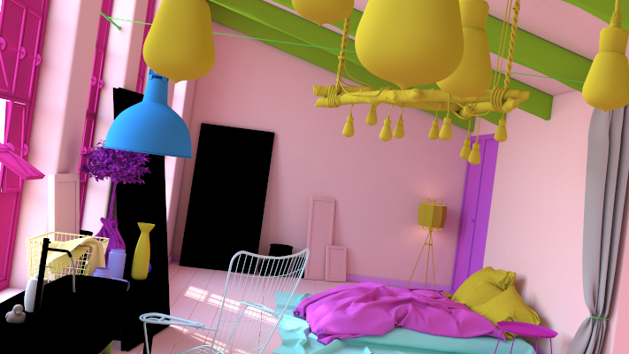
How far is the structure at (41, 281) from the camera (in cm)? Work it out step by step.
Edges: (45, 237), (39, 312)
True span: about 38.4 cm
Span in pixels = sqrt((45 - 39)^2 + (312 - 237)^2) = 75 px
Focal length: about 780 px
Distance from the camera = focal length * true span / span in pixels = 780 * 38.4 / 75 = 399.4 cm
